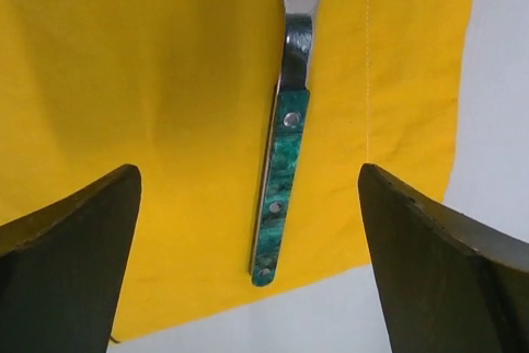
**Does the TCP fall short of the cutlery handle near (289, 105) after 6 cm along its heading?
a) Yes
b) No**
b

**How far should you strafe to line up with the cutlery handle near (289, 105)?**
15 mm to the right.

